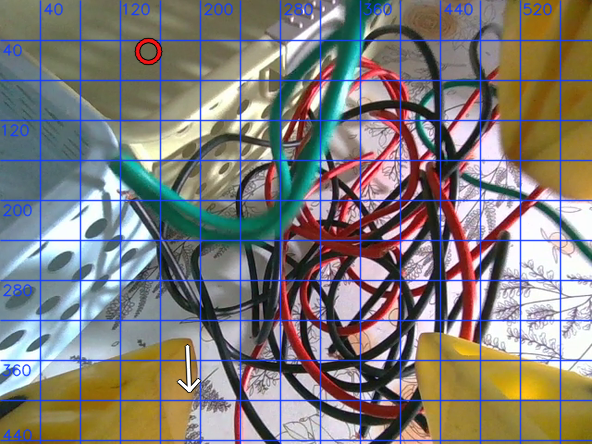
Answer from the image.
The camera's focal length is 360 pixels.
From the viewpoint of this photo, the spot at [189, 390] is 8.9 cm away.
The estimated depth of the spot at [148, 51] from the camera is 22.8 cm.
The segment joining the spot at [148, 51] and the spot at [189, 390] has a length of 21.7 cm.
